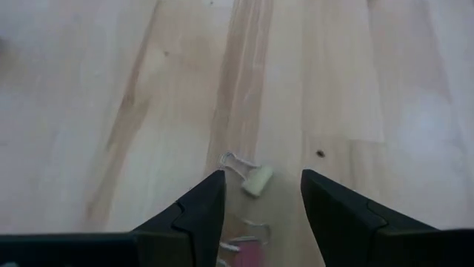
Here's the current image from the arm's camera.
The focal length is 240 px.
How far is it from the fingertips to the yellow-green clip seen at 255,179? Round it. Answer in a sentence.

The yellow-green clip seen at 255,179 sits 1 cm from the gripper's fingertips.

